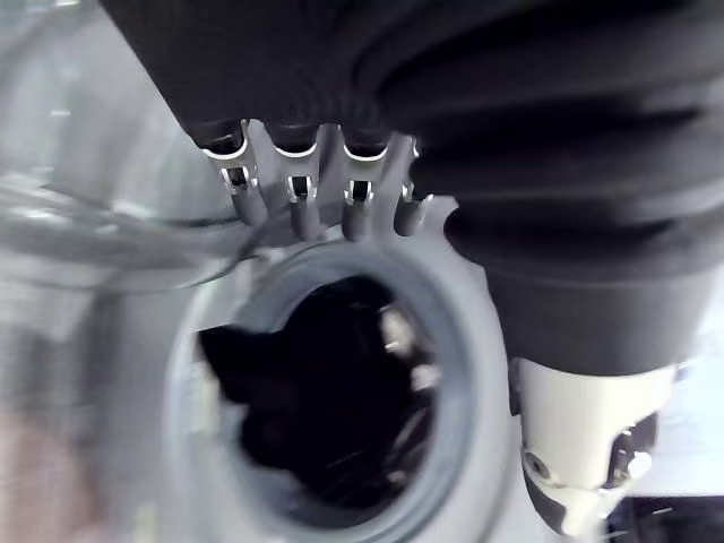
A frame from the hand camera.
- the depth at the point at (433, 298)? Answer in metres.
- about 0.336m
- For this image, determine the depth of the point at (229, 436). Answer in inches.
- about 16.8in
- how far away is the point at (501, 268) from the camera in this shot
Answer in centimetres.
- about 6.5cm
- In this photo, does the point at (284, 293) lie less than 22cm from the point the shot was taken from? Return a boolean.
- false
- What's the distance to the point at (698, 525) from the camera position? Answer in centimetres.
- about 20.7cm
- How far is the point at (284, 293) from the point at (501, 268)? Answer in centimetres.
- about 41.0cm
